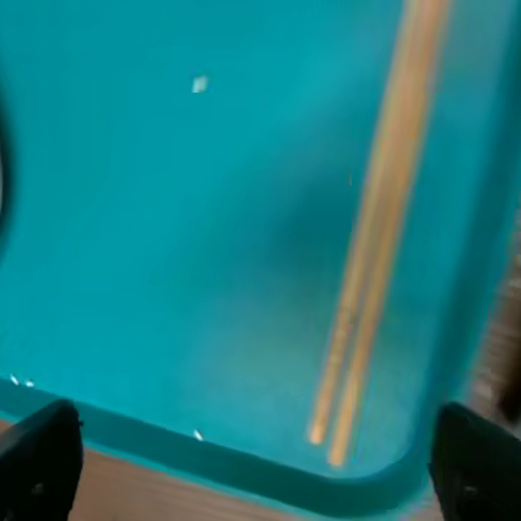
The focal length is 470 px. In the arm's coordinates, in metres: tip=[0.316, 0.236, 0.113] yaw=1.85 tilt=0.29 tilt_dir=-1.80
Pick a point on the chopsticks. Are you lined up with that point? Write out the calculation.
Chopsticks: pixel (345, 423)
Going straight down, the gripper lands at: (323, 265)
Offset right in the image: about 0.014 m
Offset up in the image: about -0.076 m
Image right, in the arm's axes = (cos(yaw), sin(yaw)) = (cos(1.85), sin(1.85)) = (-0.276, 0.961)
Image up, in the arm's axes = (-sin(yaw), cos(yaw)) = (-0.961, -0.276)
Move = offset right * image right + offset up * image up = 0.014 * (-0.276, 0.961) + (-0.076) * (-0.961, -0.276) = (0.069, 0.034) m
New position = tip + move = (0.316, 0.236) + (0.069, 0.034) = (0.385, 0.270) m
Length of the move = sqrt(0.069^2 + 0.034^2) = 0.077 m
Lined up (within 0.02 m)? 0.077 >= 0.02, so no
